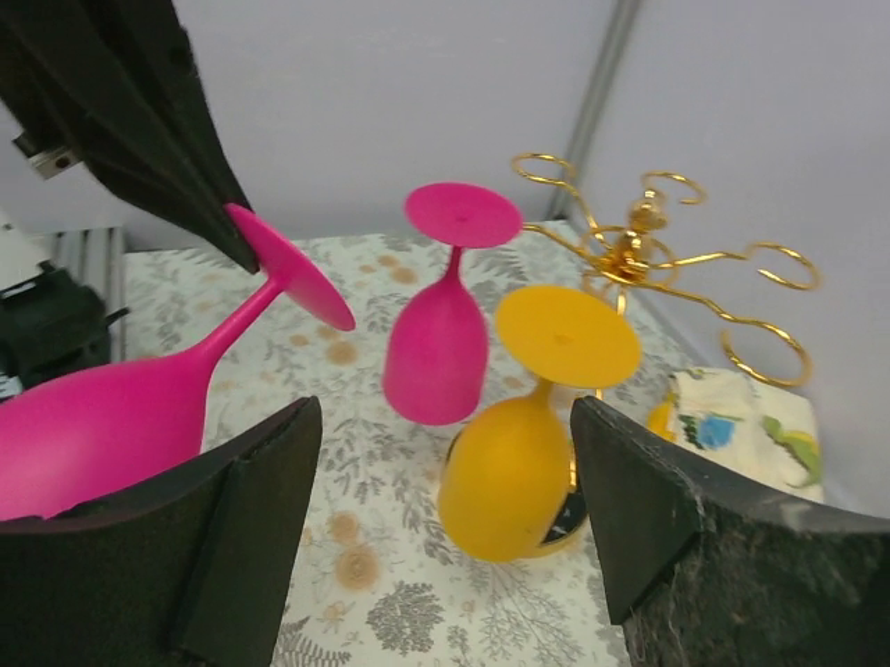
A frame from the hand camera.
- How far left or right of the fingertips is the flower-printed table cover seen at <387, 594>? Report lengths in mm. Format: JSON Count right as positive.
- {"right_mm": -53}
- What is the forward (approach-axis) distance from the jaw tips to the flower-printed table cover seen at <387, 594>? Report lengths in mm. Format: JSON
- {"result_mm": 48}
